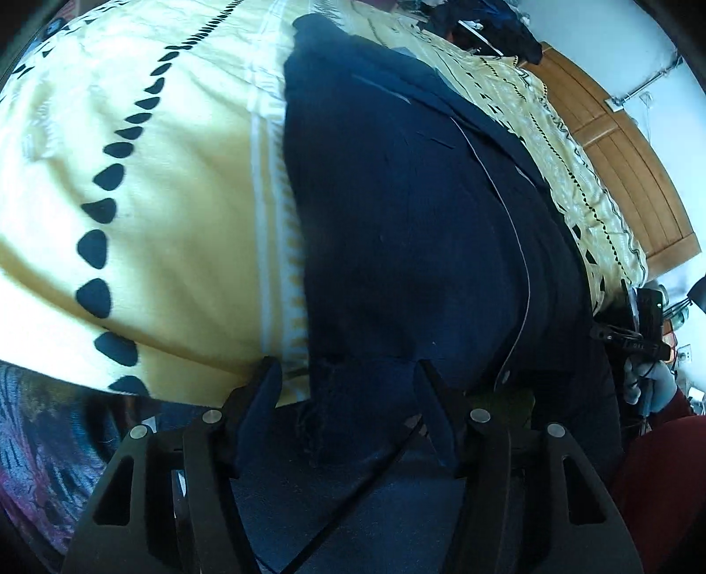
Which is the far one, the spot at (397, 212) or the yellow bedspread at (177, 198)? spot at (397, 212)
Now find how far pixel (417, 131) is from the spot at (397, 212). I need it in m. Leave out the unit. 0.140
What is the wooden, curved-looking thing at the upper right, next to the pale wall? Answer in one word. Headboard
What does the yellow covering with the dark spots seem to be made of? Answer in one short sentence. It seems to be made of woven fabric, perhaps cotton.
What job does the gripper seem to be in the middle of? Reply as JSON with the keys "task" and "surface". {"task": "handling or folding a dark garment", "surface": "bed"}
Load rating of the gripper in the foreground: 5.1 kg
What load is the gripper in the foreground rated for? 5.1 kg
